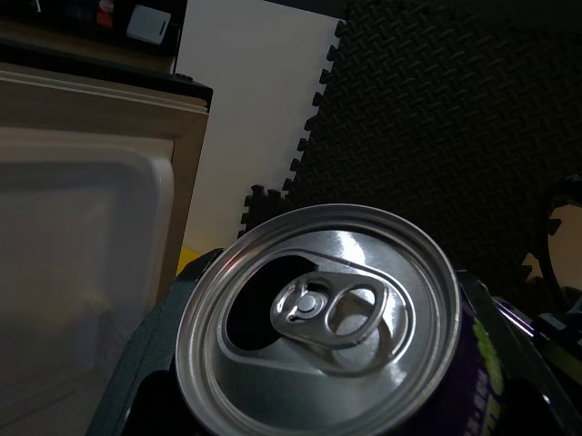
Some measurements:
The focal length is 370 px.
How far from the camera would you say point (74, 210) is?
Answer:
Approx. 256 millimeters
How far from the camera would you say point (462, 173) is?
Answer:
Approx. 743 millimeters
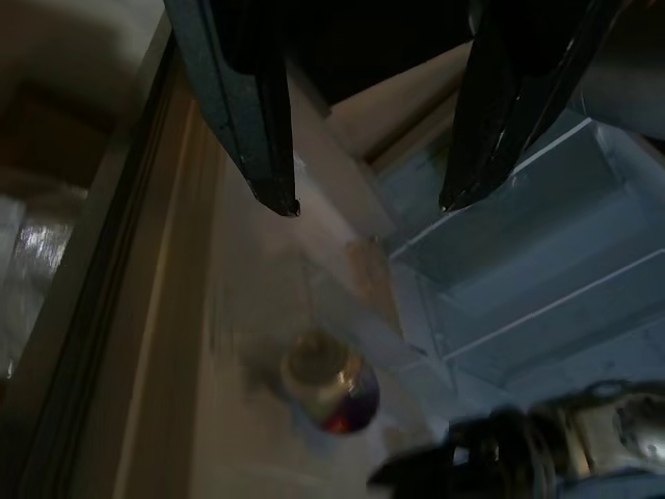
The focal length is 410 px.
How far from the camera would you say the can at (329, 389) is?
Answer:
Approx. 289 millimeters
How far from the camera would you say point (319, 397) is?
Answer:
Approx. 289 millimeters
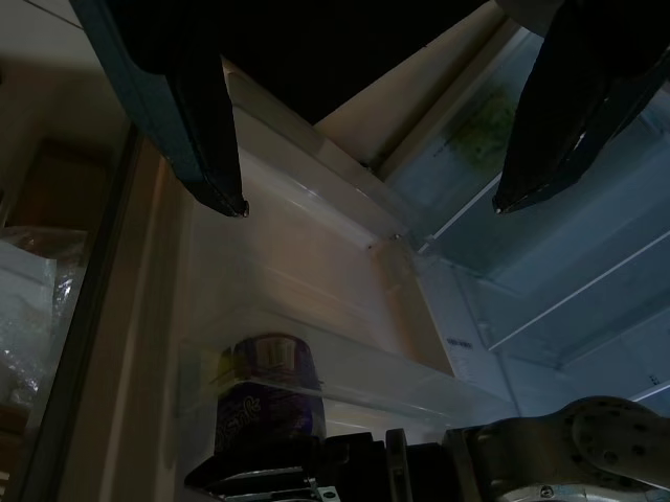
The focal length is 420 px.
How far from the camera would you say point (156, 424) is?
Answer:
Approx. 250 millimeters
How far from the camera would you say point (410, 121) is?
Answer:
Approx. 905 millimeters
